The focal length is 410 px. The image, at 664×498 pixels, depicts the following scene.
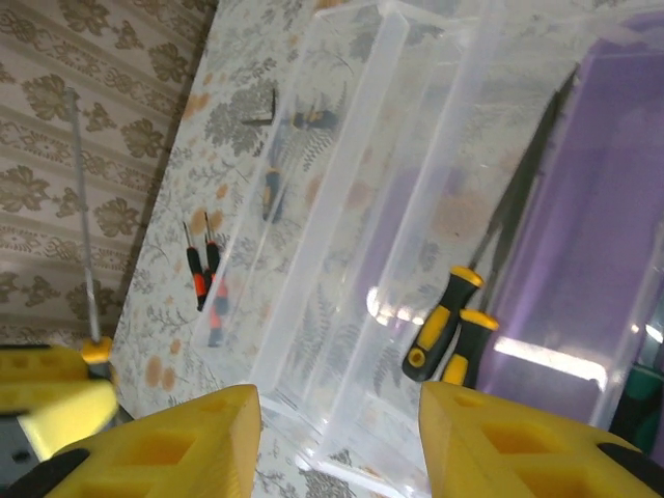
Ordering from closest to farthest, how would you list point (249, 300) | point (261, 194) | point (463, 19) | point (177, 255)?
point (463, 19), point (249, 300), point (261, 194), point (177, 255)

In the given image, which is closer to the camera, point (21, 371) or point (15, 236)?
point (21, 371)

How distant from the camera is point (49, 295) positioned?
61.8 cm

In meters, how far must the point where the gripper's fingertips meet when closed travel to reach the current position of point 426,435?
0.020

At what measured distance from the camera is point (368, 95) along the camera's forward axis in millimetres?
219

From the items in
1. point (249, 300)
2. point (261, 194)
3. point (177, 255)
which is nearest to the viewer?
point (249, 300)

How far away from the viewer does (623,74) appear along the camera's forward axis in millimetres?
183

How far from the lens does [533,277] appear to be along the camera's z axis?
0.604 ft

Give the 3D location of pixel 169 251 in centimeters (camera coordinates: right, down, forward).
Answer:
(-23.2, 0.4, 56.8)

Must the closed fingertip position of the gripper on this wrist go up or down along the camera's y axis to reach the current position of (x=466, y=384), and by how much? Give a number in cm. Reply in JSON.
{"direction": "down", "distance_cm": 2.6}

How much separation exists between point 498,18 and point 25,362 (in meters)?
0.277

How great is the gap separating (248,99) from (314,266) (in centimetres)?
38.3

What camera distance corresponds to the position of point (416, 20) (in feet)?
0.724

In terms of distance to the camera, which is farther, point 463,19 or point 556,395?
point 463,19

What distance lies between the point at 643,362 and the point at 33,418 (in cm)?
28.5

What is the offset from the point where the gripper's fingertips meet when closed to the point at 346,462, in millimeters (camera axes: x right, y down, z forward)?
(7, 125, 211)

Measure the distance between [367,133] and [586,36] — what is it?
112mm

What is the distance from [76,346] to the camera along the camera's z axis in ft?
2.148

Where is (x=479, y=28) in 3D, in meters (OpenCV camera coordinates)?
(0.063, -0.096, 0.175)

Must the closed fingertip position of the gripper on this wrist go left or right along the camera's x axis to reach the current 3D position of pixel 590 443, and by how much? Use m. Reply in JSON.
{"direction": "right", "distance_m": 0.039}

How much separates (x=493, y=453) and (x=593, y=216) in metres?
0.153

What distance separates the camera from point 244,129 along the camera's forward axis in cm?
51.9

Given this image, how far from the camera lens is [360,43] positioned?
1.365ft

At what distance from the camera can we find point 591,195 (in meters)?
0.179

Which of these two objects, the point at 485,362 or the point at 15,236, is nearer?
the point at 485,362

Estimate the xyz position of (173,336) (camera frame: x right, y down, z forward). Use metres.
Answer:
(-0.203, 0.111, 0.507)

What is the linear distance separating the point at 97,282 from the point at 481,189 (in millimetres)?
631
